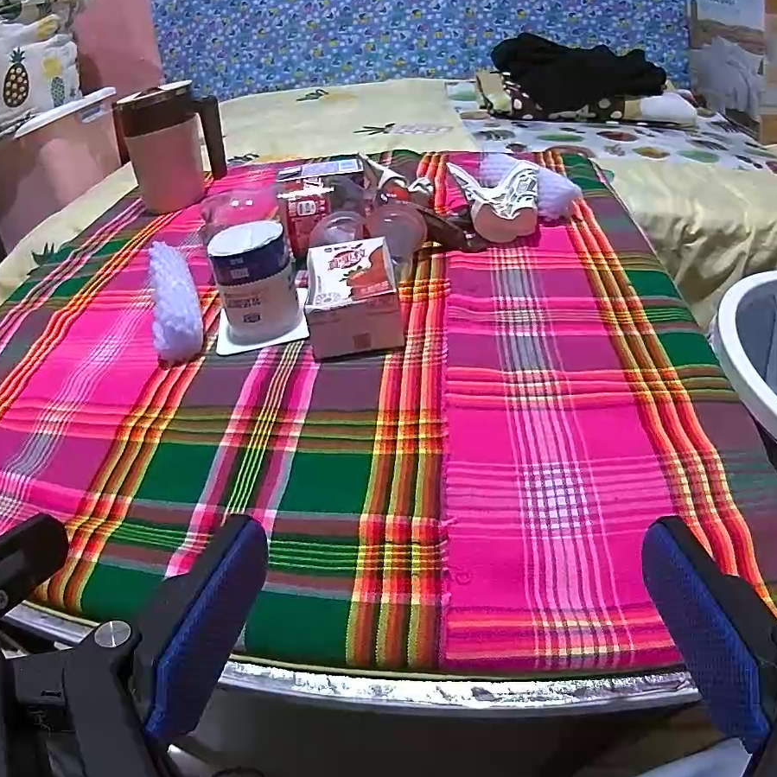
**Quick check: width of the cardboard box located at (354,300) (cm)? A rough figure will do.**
~5cm

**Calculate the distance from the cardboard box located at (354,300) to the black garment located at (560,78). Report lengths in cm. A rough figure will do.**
~107cm

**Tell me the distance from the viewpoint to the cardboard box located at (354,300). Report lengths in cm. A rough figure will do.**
~27cm

